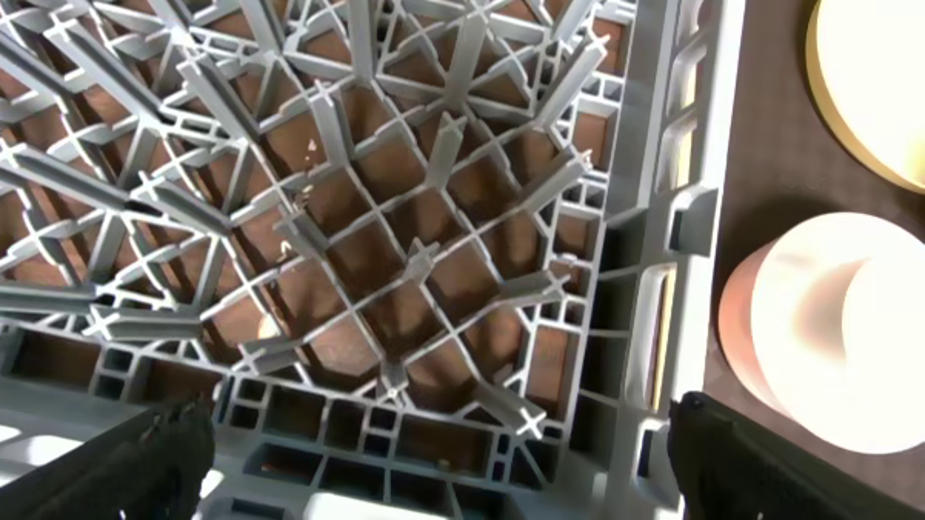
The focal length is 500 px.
Along the approach direction, how far must the gripper still advance to reach the rack at (400, 243)? Answer in centimetres. Roughly is fine.
Answer:
18
Side offset from my fingertips to the rack at (400, 243)? Answer in centimetres. Roughly is fine.
Answer:
2 left
